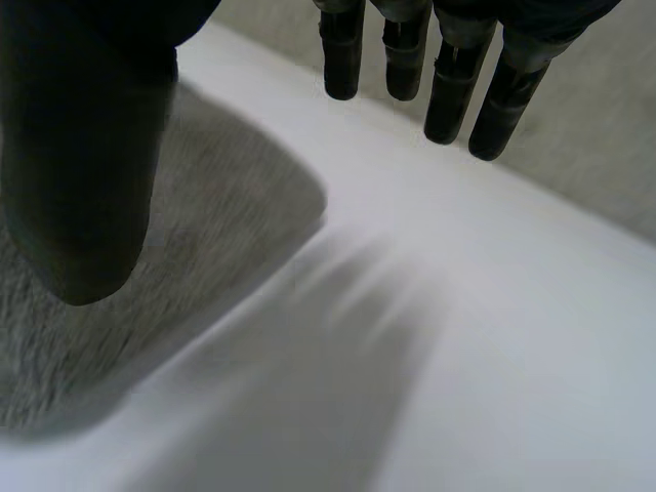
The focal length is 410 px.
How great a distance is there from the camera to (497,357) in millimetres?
303

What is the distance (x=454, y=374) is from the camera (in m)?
0.280

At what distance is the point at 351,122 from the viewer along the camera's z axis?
0.589 metres

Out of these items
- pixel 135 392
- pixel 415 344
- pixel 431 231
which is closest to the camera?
pixel 135 392

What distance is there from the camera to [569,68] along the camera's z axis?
1.823 ft

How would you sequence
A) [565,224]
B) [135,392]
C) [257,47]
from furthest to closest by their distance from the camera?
[257,47] > [565,224] > [135,392]

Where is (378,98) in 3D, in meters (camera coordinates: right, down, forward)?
(0.095, -0.252, 0.707)

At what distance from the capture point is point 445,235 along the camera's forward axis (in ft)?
1.365

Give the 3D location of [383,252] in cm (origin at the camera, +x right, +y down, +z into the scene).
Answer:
(5.3, 0.9, 36.0)

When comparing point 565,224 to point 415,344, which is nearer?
point 415,344

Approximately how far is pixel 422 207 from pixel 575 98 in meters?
0.317

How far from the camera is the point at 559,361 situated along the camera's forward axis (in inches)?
12.51

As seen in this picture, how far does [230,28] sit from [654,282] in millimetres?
834

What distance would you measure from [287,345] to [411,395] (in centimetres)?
8.5

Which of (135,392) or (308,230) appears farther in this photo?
(308,230)

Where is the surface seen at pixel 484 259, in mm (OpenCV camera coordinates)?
(159, 17, 401)

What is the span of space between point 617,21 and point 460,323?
1.580 feet

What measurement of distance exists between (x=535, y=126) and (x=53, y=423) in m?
0.659

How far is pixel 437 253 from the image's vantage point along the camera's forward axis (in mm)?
384

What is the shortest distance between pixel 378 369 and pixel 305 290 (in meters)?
0.076

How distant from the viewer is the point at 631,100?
1.749 ft

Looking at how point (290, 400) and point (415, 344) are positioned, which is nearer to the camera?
point (290, 400)

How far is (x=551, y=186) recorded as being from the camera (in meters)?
0.615
